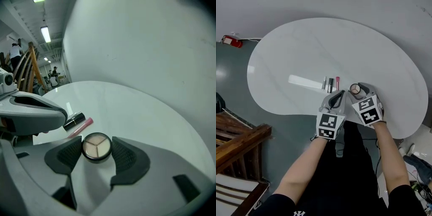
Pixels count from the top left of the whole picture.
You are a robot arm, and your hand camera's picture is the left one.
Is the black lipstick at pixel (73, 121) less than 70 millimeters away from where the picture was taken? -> No
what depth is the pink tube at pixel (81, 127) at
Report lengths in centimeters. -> Roughly 17.3 centimeters from the viewpoint.
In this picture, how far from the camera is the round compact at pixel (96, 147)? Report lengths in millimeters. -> Approximately 85 millimeters.
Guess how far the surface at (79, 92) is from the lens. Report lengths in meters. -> Estimated at 0.363 meters.
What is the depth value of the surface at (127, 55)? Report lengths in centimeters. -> Maybe 31.9 centimeters.
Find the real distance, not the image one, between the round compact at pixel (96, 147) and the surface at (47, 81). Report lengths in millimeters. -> Best guess: 5008 millimeters.
